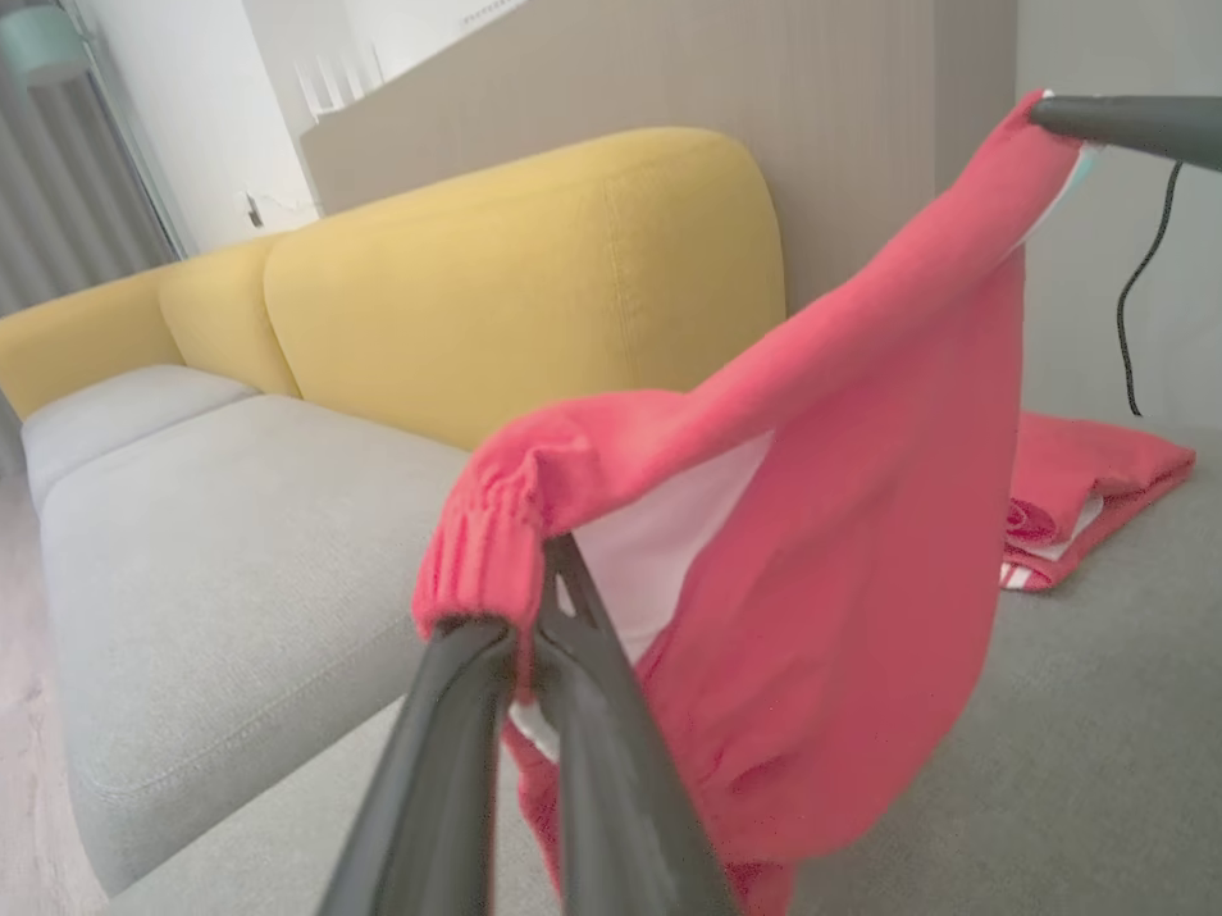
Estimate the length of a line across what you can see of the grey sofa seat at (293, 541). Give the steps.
True span ≈ 52.3 cm
Endpoints: (62, 704), (434, 443)
Span in the image = sqrt((434 - 62)^2 + (704 - 443)^2) = 454 px
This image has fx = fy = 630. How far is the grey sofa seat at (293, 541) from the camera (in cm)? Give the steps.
Distance from the camera = focal length * true span / span in the image = 630 * 52.3 / 454 = 72.6 cm
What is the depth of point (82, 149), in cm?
284.2
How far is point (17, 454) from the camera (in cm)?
292.2
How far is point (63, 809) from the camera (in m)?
0.927
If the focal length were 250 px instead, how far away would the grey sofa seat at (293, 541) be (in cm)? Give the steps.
Distance from the camera = focal length * true span / span in the image = 250 * 52.3 / 454 = 28.8 cm
